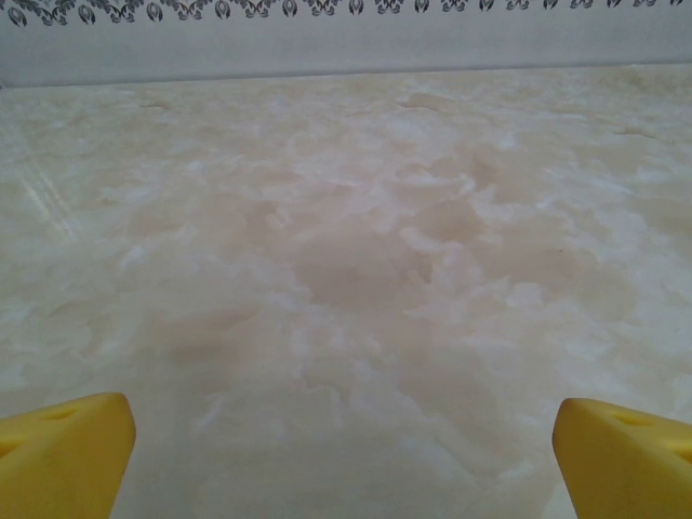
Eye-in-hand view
Compute the depth of the spot at pixel x=416, y=475 in camera coordinates. Report lengths in m. No need to be exact. Digits only. -> 0.15
Calculate the distance from the spot at pixel x=483, y=284 to the spot at pixel x=416, y=475. Report lengths in m. No need to be exact. Digits only. -> 0.10
Distance, the spot at pixel x=562, y=76 to the spot at pixel x=201, y=188, in m? No need to be exact. Digits only. -> 0.33
Which is the more faraway one, the spot at pixel x=562, y=76 or the spot at pixel x=27, y=239? -> spot at pixel x=562, y=76
Which has the larger distance to the camera, the spot at pixel x=241, y=195 or the spot at pixel x=483, y=284? -> spot at pixel x=241, y=195
Please give distance of the spot at pixel x=27, y=239 from the spot at pixel x=409, y=437. Report lengths in m. No need to be exact. Digits only. -> 0.24
By what amount is the spot at pixel x=201, y=188 deeper than the spot at pixel x=409, y=437, in m? No need to be exact. Digits only. -> 0.11
